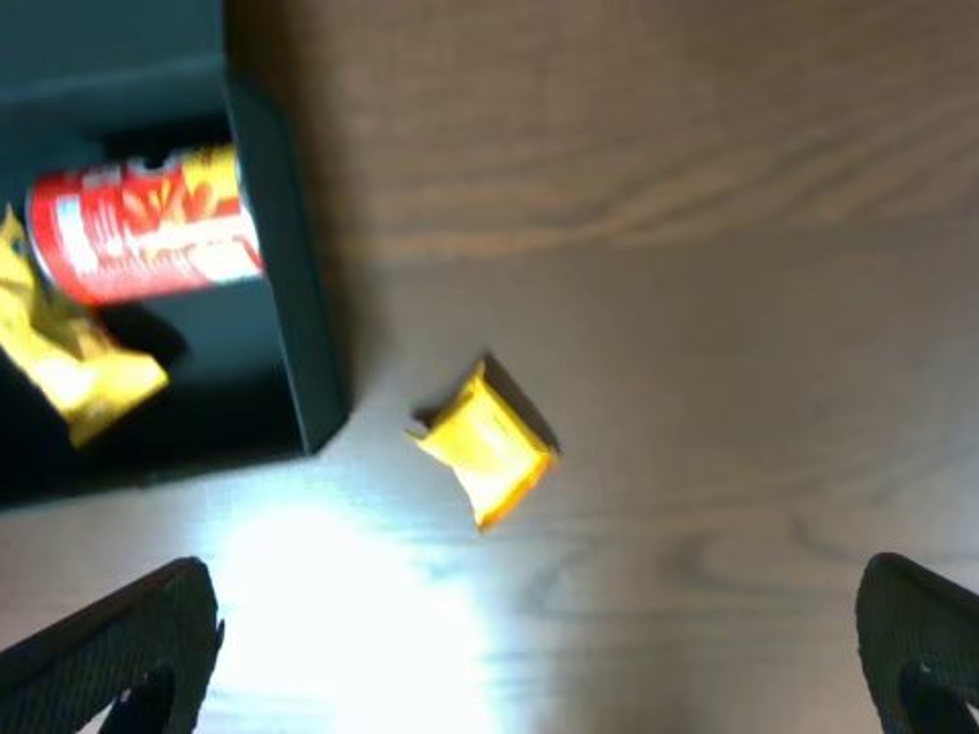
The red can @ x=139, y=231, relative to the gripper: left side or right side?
left
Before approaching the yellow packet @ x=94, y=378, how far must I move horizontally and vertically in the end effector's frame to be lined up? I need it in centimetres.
left by 22.4 cm, down by 7.7 cm
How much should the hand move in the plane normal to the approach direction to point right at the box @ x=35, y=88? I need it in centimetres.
left by 21.3 cm, up by 6.2 cm
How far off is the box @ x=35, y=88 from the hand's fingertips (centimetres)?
32.0 cm
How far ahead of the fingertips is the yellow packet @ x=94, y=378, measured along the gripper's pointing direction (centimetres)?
23.2 cm
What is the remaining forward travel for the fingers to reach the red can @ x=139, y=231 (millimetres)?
225 mm
